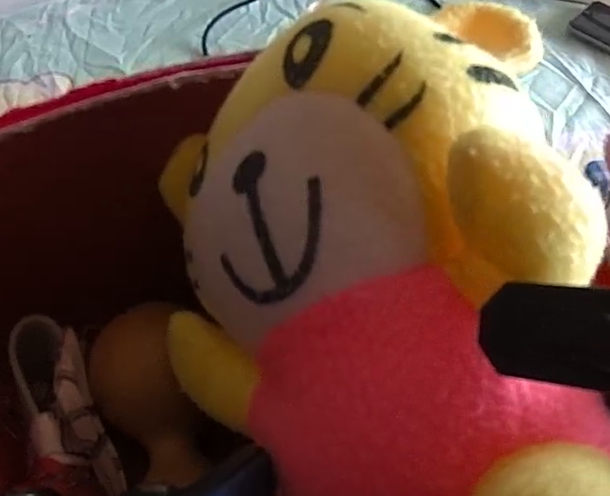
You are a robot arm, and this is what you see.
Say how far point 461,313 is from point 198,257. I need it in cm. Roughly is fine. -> 7
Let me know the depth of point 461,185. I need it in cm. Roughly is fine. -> 12
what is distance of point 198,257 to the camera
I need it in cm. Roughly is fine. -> 16
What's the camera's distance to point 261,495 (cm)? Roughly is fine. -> 12
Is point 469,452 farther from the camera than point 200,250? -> Nope.
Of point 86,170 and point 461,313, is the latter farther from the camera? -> Nope.
